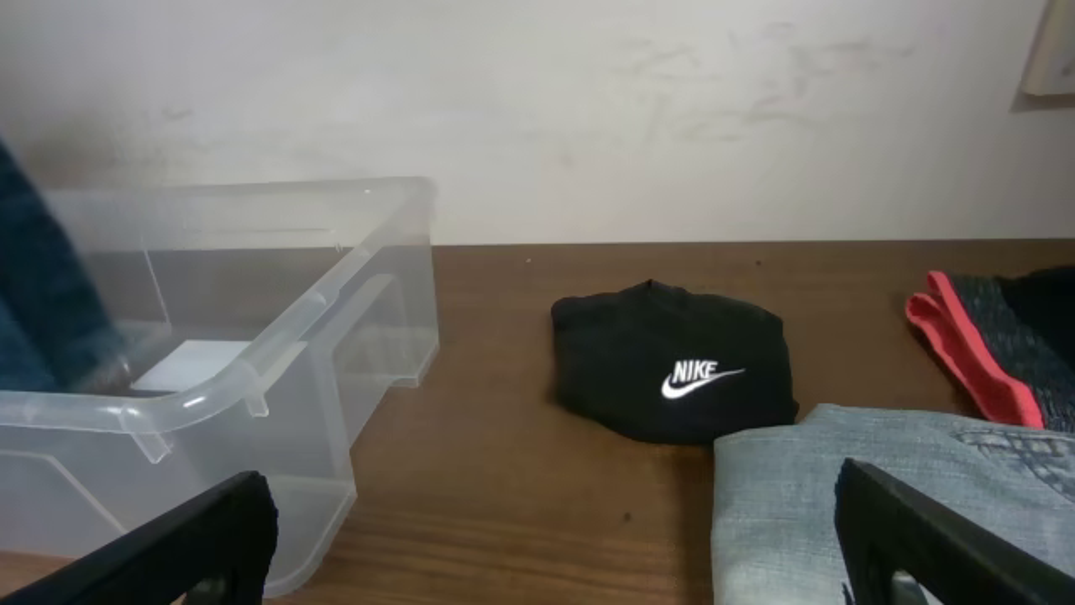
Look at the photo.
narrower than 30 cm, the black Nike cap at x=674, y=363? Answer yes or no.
yes

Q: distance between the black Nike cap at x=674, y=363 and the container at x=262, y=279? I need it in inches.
The distance is about 13.0 in.

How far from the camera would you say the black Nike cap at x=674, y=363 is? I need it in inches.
The depth is 14.0 in.

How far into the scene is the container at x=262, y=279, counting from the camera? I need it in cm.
About 44.3 cm.

